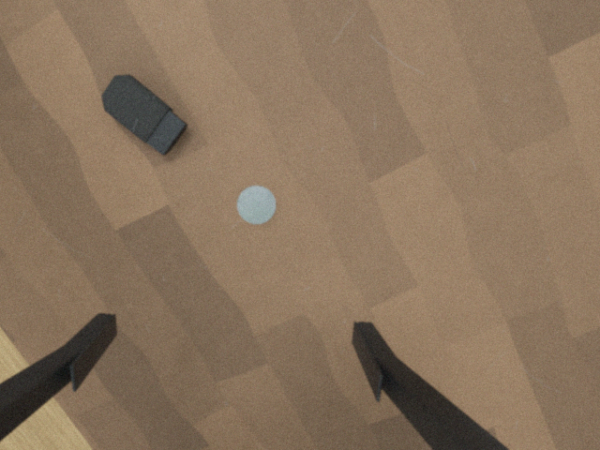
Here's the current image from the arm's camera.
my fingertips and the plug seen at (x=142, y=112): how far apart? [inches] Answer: About 5.3 inches straight-line.
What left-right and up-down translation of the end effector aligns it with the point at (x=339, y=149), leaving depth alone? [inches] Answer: 2.3 inches right and 2.8 inches up, then it's aligned.
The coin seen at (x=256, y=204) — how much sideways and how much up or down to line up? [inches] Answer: Adjust 0.3 inches right and 1.4 inches up.
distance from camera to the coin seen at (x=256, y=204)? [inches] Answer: Estimated at 9.0 inches.
